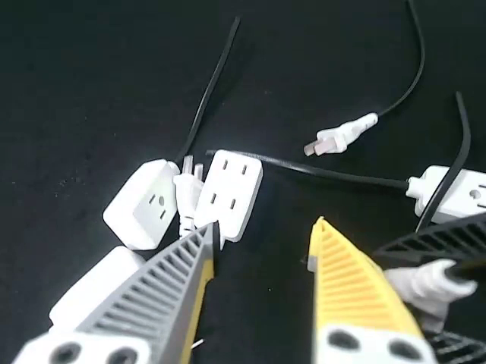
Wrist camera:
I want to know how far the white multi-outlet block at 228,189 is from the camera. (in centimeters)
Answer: The depth is 20 centimeters.
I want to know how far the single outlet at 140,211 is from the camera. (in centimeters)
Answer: The depth is 18 centimeters.
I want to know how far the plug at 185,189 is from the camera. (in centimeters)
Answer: The depth is 20 centimeters.
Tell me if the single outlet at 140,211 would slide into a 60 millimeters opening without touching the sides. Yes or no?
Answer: Yes.
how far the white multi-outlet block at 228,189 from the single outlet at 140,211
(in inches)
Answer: roughly 2 inches
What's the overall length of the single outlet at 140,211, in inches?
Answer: I'd put the single outlet at 140,211 at 2 inches.
